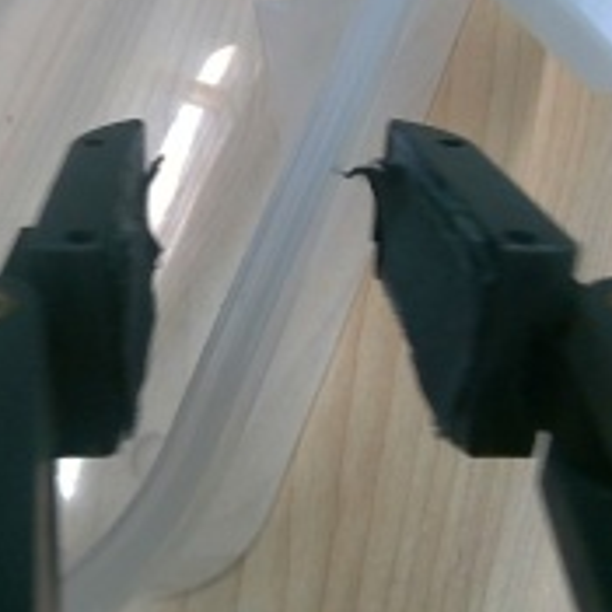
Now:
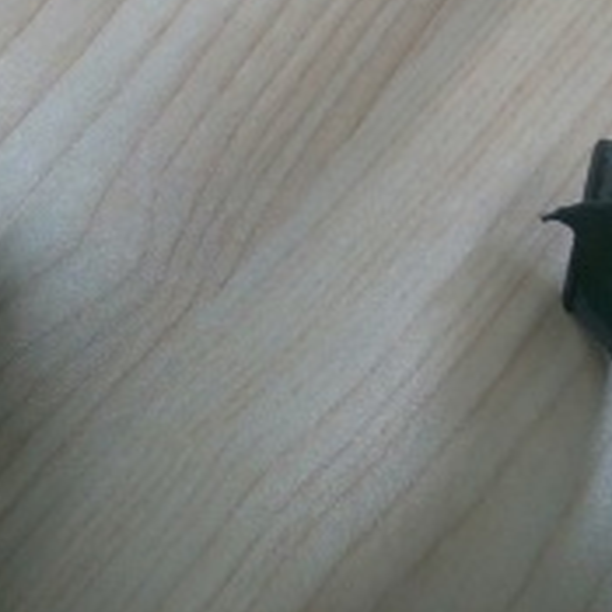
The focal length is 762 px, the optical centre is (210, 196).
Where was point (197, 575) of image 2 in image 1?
out of view
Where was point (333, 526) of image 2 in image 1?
out of view
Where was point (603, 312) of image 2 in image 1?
on the gripper
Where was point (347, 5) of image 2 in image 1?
out of view
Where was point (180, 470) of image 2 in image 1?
out of view
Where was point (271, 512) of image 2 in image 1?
out of view
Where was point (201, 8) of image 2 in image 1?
out of view
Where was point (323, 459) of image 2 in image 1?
out of view
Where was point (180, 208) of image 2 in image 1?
out of view
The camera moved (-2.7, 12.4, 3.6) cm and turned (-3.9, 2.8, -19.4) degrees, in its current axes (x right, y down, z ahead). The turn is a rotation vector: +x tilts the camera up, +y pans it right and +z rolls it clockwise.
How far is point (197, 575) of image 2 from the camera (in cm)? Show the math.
Match in image 1: out of view, so can't triangulate
Depth by eye ≈ 8.7 cm
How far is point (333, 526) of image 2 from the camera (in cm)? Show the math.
Match in image 1: out of view, so can't triangulate
Depth by eye ≈ 8.9 cm
